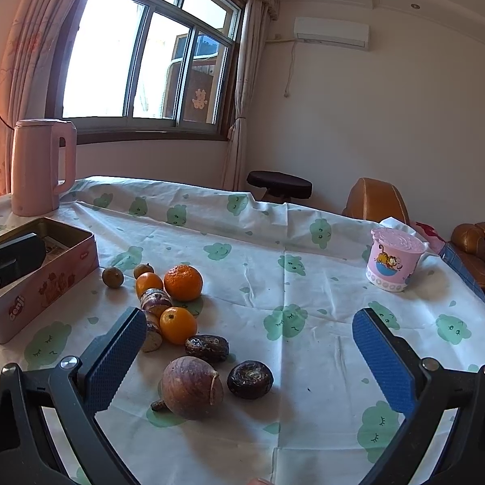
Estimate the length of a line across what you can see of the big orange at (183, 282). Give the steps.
Real span ≈ 4.4 cm
Edge pixels: (174, 266), (193, 300)
Span in pixels = √((193 - 174)² + (300 - 266)²) = 39 px
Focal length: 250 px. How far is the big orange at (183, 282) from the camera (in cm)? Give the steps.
Depth = focal length × real span / span in pixels = 250 × 4.4 / 39 = 28.2 cm
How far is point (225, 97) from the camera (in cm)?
214.0
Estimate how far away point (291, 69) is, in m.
2.142
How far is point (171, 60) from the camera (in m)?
1.484
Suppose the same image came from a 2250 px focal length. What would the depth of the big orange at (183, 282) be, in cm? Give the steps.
Depth = focal length × real span / span in pixels = 2250 × 4.4 / 39 = 253.8 cm
